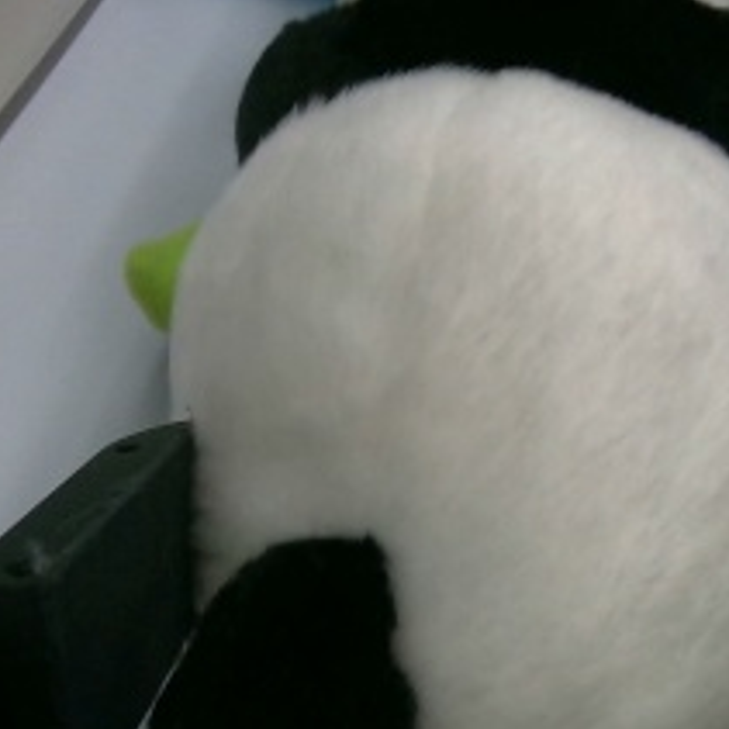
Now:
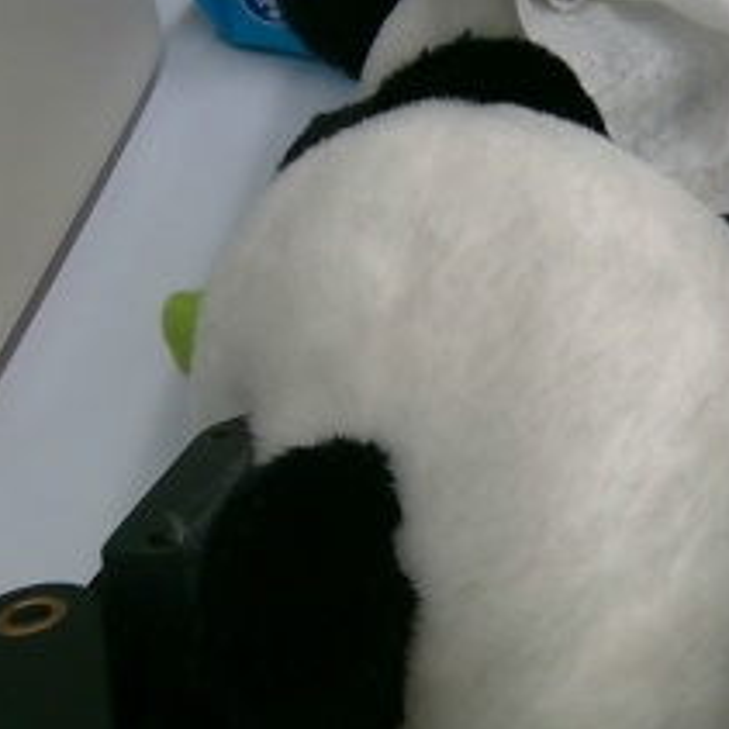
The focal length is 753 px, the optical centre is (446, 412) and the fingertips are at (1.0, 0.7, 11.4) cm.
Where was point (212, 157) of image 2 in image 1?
[156, 60]
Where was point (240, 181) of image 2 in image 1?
[186, 90]
